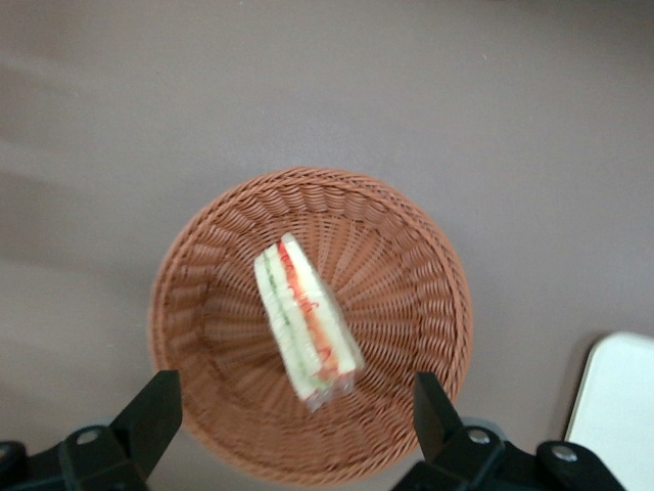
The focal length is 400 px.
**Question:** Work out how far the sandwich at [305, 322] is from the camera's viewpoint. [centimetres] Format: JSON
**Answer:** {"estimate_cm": 31.1}

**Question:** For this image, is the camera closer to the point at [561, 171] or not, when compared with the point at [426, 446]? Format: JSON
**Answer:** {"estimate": false}

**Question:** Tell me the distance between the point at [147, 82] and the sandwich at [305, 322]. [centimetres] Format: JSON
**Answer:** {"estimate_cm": 29.0}

